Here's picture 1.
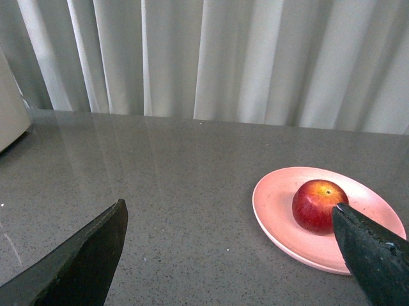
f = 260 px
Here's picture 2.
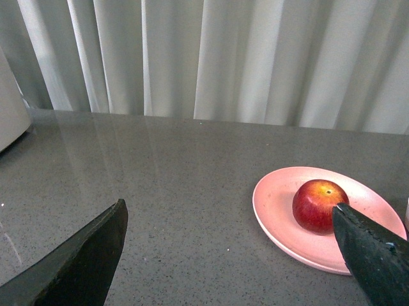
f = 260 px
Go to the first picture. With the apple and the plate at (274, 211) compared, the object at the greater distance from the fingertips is the plate.
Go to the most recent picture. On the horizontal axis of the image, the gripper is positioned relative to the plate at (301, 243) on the left.
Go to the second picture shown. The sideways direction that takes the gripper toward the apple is right.
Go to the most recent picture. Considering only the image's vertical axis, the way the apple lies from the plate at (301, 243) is up.
